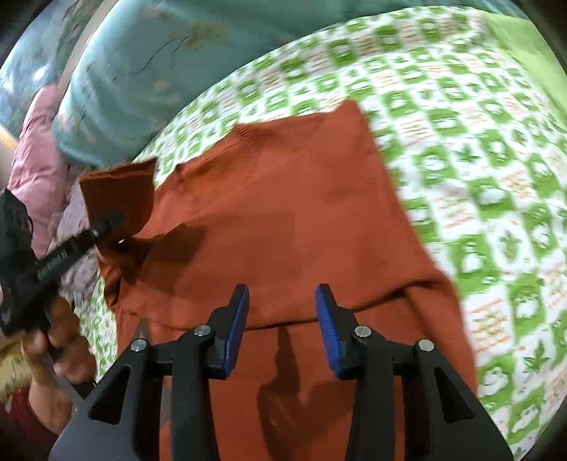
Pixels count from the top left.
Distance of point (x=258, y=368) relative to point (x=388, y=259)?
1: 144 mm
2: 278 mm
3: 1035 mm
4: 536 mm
1
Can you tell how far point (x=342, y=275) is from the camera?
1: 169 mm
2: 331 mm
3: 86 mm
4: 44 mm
1
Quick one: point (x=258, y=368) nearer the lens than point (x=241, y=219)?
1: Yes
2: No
1
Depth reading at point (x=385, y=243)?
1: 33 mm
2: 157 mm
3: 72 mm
2
